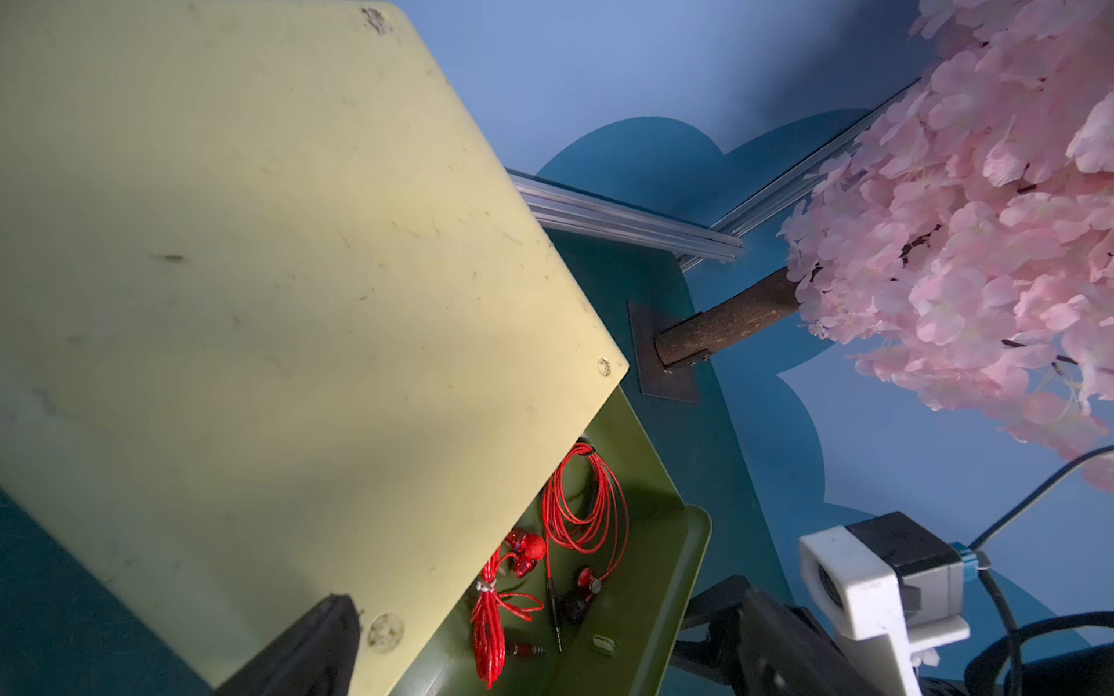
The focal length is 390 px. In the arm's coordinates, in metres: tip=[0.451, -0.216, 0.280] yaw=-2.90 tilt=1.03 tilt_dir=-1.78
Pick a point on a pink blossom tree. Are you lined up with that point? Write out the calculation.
Pink blossom tree: at (949, 238)
Going straight down, the gripper lands at: (471, 580)
Error right in the image ~ 0.320 m
Error up in the image ~ 0.211 m
Image right, in the arm's axes = (cos(yaw), sin(yaw)) = (cos(-2.90), sin(-2.90)) = (-0.971, -0.239)
Image up, in the arm's axes = (-sin(yaw), cos(yaw)) = (0.239, -0.971)
Move = error right * image right + error up * image up = 0.320 * (-0.971, -0.239) + 0.211 * (0.239, -0.971) = (-0.260, -0.281) m
New position = tip + move = (0.451, -0.216) + (-0.260, -0.281) = (0.191, -0.497) m
Length of the move = sqrt((-0.260)**2 + (-0.281)**2) = 0.383 m
Lined up (within 0.02 m)? 0.383 >= 0.02, so no
